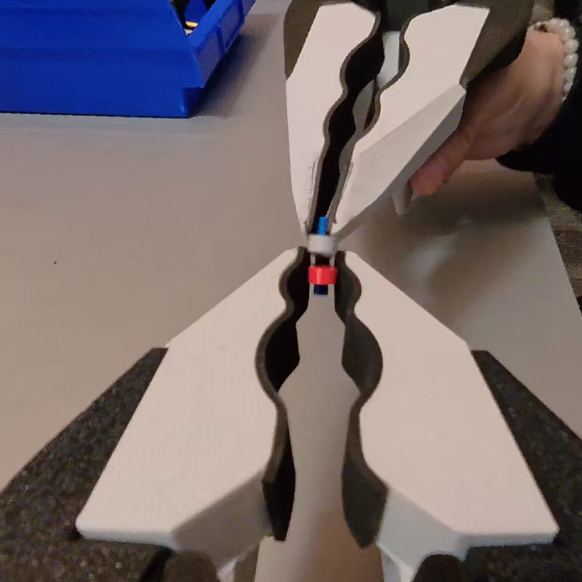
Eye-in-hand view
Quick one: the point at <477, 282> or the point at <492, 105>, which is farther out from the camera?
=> The point at <477, 282>.
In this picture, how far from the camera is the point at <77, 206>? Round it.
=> 31 cm.
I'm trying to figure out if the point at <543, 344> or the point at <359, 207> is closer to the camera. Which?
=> The point at <359, 207>.
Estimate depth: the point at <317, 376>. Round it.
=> 21 cm.
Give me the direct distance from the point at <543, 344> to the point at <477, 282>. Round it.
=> 5 cm.
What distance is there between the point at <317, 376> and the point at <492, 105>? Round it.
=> 13 cm.
